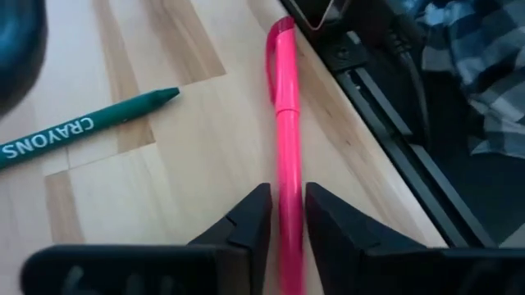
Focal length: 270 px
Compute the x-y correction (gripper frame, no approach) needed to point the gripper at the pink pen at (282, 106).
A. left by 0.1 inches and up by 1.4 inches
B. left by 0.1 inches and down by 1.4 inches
A
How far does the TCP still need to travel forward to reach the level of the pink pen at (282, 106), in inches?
0.2 inches.
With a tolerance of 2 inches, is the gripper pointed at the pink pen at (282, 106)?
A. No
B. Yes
B
